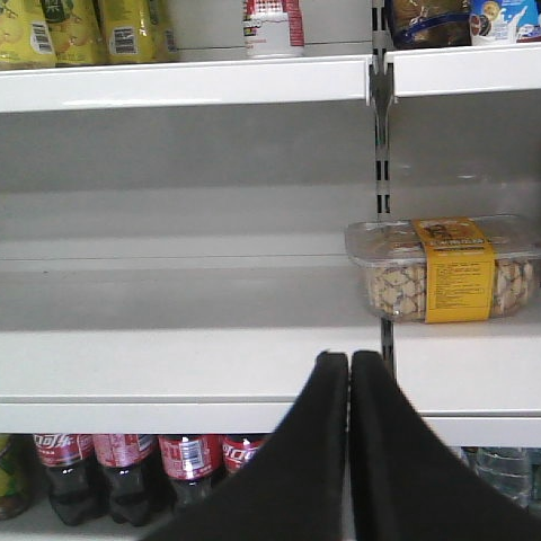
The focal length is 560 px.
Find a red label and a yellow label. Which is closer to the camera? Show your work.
Red label: pixel (59, 450), depth ≈ 73.2 cm
Yellow label: pixel (459, 253), depth ≈ 60.1 cm
Depths: 60.1 < 73.2
Closer to the camera: yellow label
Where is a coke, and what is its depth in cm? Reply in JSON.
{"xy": [76, 493], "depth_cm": 75.0}
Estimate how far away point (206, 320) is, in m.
0.695
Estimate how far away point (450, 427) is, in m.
0.487
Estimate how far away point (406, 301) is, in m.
0.637
